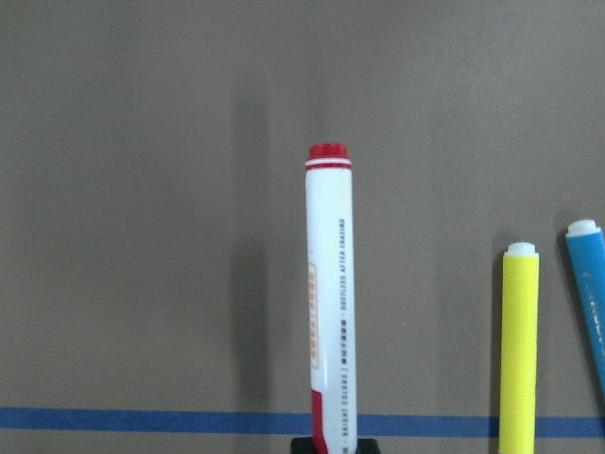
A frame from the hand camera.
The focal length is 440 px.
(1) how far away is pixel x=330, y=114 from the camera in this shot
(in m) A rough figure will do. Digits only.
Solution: 0.22
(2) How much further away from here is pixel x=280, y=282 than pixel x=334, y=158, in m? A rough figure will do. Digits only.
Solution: 0.09
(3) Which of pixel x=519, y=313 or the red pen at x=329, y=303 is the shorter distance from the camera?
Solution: red pen at x=329, y=303
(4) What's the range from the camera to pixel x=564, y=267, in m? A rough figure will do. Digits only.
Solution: 0.22
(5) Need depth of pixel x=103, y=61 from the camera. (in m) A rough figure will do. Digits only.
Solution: 0.21
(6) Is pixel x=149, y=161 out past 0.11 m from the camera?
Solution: yes
